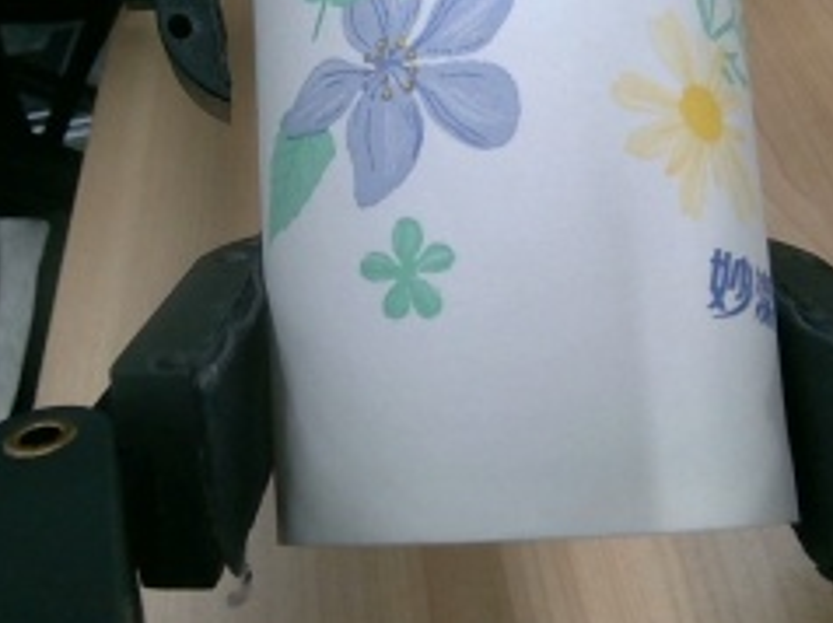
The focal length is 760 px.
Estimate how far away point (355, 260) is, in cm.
7.6
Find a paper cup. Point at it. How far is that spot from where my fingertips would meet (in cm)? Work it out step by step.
Where the fingertips would meet: at (499, 292), depth ≈ 11.2 cm
Paper cup: at (523, 232), depth ≈ 7.2 cm
Ahead = object depth - fingertip depth = 7.2 - 11.2 = -4.0 cm
Right of the fingertips ≈ -0.1 cm
Down from the fingertips ≈ -0.8 cm
Distance = sqrt(ahead^2 + right^2 + down^2) = sqrt((-4.0)^2 + (-0.1)^2 + (-0.8)^2) = 4.1 cm
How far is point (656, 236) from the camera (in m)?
0.073
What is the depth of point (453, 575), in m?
0.194
